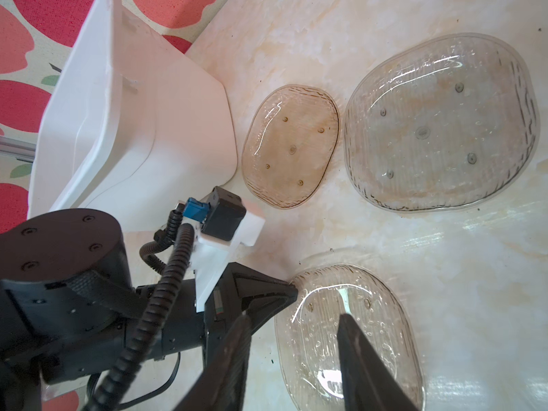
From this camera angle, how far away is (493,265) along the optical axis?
0.167m

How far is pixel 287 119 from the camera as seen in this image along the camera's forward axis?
0.313 meters

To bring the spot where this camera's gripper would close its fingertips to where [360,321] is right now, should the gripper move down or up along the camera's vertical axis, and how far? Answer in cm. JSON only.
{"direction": "down", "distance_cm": 6.1}

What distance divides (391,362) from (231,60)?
469 mm

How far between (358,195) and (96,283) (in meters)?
0.223

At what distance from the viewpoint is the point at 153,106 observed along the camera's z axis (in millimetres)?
265

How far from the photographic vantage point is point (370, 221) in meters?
0.230

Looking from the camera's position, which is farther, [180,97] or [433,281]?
[180,97]

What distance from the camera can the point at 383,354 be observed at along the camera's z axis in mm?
211

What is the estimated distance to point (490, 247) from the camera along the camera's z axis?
0.169 metres

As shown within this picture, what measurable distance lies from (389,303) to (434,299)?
38mm

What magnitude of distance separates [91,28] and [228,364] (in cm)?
44.4

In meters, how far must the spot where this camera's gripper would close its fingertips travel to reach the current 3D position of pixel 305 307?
0.186

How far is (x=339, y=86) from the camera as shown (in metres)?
0.267

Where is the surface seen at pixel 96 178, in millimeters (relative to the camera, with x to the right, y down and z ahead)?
(-194, -29, 270)

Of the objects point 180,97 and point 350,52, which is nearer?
point 350,52

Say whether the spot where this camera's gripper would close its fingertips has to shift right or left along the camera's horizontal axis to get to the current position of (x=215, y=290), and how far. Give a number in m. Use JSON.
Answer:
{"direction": "left", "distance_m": 0.058}

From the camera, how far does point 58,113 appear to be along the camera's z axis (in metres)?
0.437

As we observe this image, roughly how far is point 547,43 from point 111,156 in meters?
0.390

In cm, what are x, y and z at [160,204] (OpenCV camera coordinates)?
(-17.4, -0.2, 37.5)

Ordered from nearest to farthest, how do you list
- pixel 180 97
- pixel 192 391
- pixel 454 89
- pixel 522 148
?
pixel 192 391, pixel 522 148, pixel 454 89, pixel 180 97

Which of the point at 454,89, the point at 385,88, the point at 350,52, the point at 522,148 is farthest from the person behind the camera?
the point at 350,52

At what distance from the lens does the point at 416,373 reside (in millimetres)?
193

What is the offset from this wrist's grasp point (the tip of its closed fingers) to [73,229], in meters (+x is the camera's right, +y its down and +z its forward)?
(-0.131, -0.033, 0.060)

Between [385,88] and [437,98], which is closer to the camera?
[437,98]

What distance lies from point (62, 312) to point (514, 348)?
0.297m

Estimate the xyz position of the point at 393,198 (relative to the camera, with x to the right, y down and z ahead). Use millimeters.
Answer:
(118, -6, 217)
